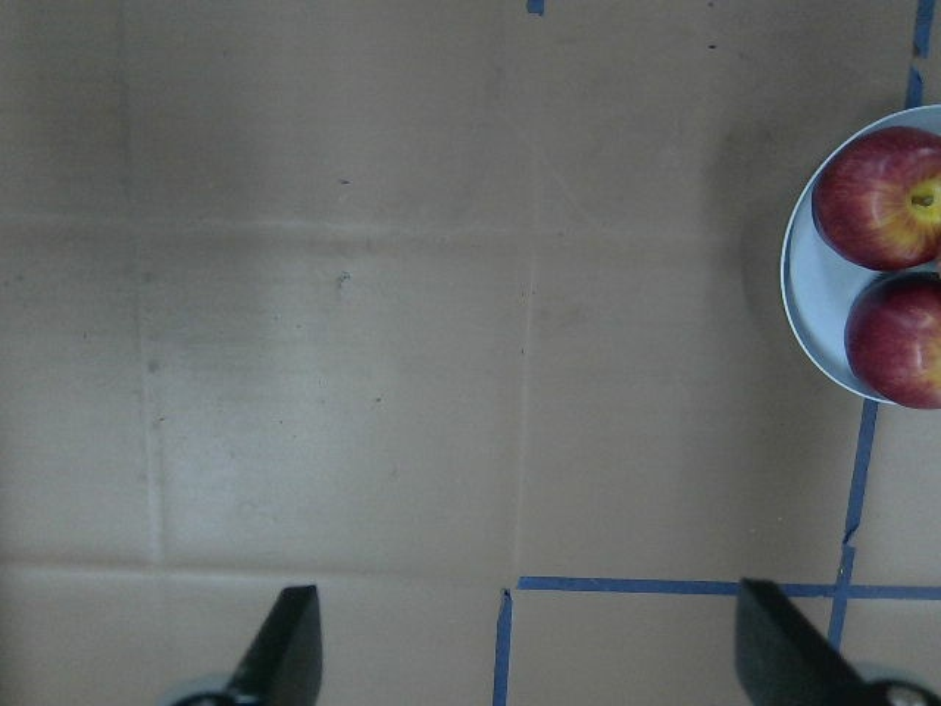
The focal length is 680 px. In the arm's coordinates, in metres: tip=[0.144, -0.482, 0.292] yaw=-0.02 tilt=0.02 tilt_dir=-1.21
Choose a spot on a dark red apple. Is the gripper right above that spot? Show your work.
Dark red apple: at (877, 191)
Where the gripper would land: (492, 388)
Gap right in the image ≈ 0.202 m
Gap up in the image ≈ 0.114 m
Image right, in the arm's axes = (cos(yaw), sin(yaw)) = (cos(-0.02), sin(-0.02)) = (1.000, -0.020)
Image up, in the arm's axes = (-sin(yaw), cos(yaw)) = (0.020, 1.000)
Move = gap right × image right + gap up × image up = 0.202 × (1.000, -0.020) + 0.114 × (0.020, 1.000) = (0.204, 0.110) m
Target = tip + move = (0.144, -0.482) + (0.204, 0.110) = (0.348, -0.372) m
Length of the move = √(0.204² + 0.110²) = 0.232 m
Lined up (within 0.02 m)? 0.232 ≥ 0.02, so no
